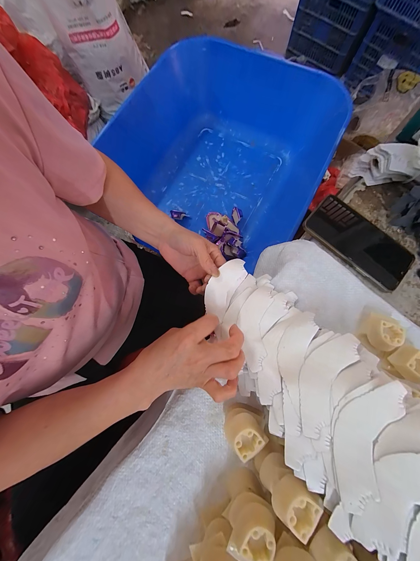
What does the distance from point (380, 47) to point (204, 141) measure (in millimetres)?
1486

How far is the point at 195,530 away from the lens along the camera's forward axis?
23.2 centimetres

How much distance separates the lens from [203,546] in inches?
7.98

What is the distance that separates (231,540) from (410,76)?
4.338 feet

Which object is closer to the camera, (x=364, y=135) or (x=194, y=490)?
(x=194, y=490)

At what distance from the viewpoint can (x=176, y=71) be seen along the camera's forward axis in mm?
560

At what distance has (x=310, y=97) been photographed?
0.522 metres

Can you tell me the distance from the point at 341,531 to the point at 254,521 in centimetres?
7.5

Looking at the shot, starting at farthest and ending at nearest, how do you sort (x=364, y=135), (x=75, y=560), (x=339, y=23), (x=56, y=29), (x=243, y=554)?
(x=339, y=23) > (x=56, y=29) > (x=364, y=135) > (x=75, y=560) > (x=243, y=554)

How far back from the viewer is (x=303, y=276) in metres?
0.298

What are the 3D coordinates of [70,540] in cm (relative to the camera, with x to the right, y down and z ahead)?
(-16.2, 30.1, 23.0)

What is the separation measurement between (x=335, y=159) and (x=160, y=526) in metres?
1.276

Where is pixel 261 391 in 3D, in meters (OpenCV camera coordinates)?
(0.061, 0.132, 0.235)

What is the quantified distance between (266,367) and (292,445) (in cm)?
7.5

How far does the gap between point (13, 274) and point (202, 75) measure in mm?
747

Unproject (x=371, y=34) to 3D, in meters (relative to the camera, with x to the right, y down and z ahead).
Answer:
(0.945, -1.436, 1.154)

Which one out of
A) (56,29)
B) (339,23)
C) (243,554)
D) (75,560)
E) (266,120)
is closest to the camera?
(243,554)

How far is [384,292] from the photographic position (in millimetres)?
300

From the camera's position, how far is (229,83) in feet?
1.941

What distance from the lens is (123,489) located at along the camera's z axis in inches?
9.52

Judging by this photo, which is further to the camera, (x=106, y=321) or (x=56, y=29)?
(x=56, y=29)

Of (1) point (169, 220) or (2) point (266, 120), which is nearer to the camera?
(1) point (169, 220)

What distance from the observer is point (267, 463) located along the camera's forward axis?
21.8 cm
